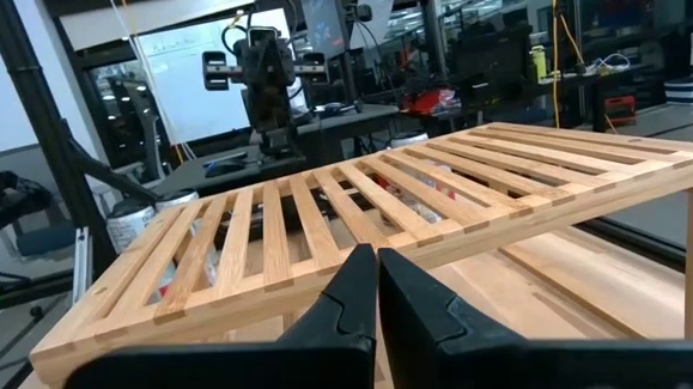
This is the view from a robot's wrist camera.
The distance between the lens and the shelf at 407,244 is 0.6 feet.
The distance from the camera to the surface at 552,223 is 0.7 feet.
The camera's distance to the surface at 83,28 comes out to 11.1 feet.
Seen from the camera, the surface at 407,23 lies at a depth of 11.4 feet.
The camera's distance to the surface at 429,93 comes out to 9.5 feet.
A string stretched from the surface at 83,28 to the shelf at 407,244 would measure 13.9 feet.
